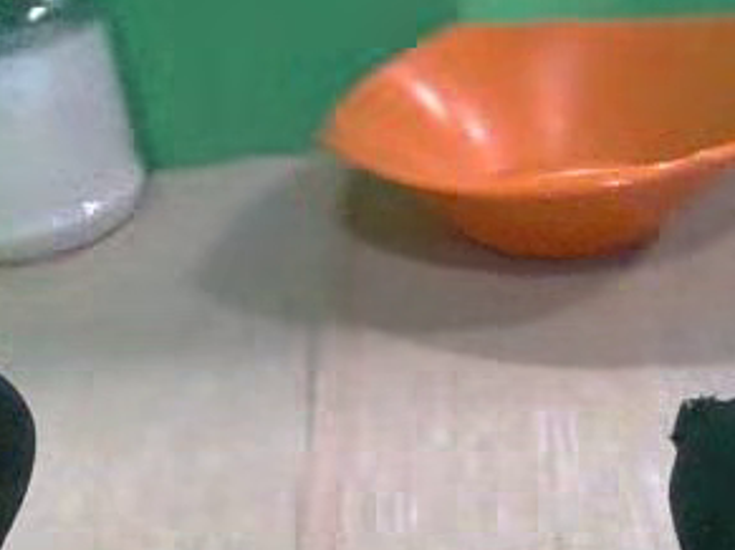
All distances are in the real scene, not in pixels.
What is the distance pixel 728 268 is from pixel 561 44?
0.160m

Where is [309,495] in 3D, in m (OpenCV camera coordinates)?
(-0.017, 0.066, 0.303)

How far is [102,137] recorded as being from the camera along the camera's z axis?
0.487 m

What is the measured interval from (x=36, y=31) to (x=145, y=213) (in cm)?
10.7

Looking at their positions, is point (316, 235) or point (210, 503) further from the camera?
point (316, 235)

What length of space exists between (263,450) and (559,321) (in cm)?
11.8

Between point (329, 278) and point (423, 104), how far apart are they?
0.355 ft

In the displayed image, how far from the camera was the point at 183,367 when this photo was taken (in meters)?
0.379

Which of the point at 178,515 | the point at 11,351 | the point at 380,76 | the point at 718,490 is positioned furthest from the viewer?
the point at 380,76

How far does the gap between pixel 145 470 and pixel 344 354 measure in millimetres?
87

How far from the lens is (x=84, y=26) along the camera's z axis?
18.78 inches

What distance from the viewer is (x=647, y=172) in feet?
1.133

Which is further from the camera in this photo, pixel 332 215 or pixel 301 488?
pixel 332 215

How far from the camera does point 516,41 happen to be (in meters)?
0.507

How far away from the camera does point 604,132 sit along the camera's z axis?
485mm

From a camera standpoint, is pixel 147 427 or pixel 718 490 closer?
pixel 718 490

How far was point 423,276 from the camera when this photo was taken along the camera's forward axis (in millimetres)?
417

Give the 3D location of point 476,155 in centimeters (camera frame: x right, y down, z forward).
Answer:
(4.9, -5.5, 48.6)

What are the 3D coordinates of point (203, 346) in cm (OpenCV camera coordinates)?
(-6.3, 2.8, 39.1)

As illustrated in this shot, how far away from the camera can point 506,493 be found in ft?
0.961

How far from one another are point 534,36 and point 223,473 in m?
0.286

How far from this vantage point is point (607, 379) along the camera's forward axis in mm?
337

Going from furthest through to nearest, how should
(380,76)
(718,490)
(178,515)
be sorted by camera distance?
(380,76) → (178,515) → (718,490)
